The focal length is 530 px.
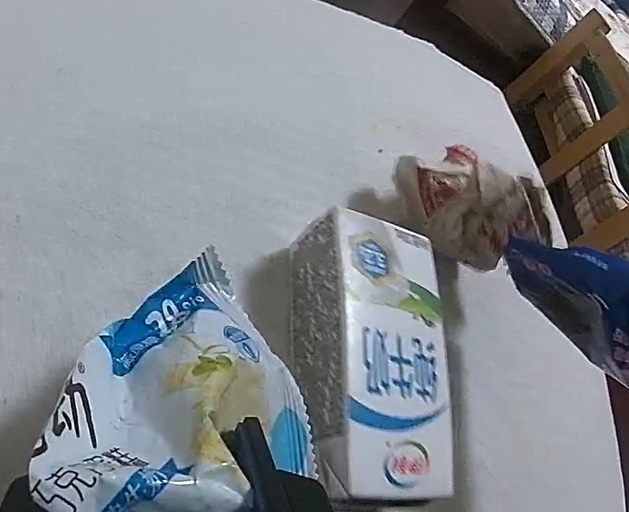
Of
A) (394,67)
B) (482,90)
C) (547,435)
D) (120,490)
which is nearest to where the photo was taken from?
(120,490)

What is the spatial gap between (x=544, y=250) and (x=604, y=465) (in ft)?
0.675

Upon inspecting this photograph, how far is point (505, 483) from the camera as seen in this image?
251 mm

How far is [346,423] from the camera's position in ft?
0.541

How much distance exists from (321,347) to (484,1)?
2.895 feet

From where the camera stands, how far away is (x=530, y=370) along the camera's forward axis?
0.996 ft

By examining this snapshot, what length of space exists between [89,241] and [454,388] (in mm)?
185

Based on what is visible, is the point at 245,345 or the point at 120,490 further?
the point at 245,345

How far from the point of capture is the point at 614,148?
807 mm

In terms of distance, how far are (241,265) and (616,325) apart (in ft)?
0.527

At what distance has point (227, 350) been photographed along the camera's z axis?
0.119m

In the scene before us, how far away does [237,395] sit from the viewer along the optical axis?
0.111 metres

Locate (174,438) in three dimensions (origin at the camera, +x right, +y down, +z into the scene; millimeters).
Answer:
(-24, 32, 88)

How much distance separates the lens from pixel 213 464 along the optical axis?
85mm

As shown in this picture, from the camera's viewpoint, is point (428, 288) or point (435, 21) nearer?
point (428, 288)

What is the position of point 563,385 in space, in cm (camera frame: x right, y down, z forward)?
(17.1, 7.8, 32.1)

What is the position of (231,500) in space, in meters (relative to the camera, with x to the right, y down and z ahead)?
(-0.013, 0.041, 0.083)

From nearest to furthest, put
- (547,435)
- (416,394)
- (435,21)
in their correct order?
(416,394), (547,435), (435,21)

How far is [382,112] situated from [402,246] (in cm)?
14.5

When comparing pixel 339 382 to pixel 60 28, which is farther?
pixel 60 28

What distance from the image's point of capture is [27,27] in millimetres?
215

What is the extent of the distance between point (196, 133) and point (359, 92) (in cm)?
13.4

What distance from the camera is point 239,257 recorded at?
218 millimetres
